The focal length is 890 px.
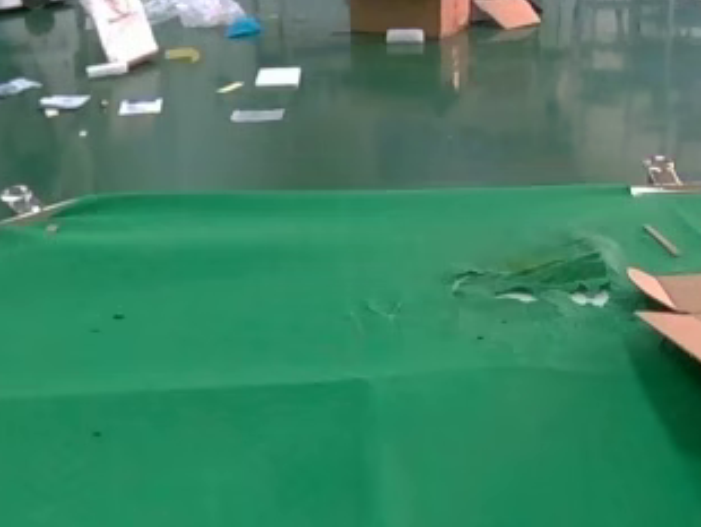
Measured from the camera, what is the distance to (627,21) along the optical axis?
13.334 feet

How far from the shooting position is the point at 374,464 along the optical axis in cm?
48.7

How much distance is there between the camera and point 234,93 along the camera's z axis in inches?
135.45

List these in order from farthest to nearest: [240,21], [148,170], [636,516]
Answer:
[240,21] → [148,170] → [636,516]

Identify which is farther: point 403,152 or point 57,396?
point 403,152

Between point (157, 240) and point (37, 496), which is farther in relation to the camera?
point (157, 240)

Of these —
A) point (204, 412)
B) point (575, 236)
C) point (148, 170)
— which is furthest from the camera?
point (148, 170)

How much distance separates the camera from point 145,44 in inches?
146.99

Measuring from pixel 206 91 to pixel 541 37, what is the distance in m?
1.488

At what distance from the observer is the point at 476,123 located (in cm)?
310.6

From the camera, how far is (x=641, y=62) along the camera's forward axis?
11.796ft

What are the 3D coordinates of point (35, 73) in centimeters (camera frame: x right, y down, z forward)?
(-131.3, -79.2, 372.7)

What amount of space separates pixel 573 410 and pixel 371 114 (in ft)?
9.046

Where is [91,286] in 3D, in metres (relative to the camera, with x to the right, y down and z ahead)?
(-0.200, 0.017, 0.694)

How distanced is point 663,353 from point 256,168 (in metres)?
2.336

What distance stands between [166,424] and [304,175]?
229.0 cm

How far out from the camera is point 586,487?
0.461 m

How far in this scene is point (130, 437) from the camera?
51.8 centimetres

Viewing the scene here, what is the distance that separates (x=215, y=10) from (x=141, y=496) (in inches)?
158.89

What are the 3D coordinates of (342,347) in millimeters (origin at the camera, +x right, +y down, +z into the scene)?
(-5, 56, 597)

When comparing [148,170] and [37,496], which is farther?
[148,170]

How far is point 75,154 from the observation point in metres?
3.013

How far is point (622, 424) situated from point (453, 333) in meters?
0.140
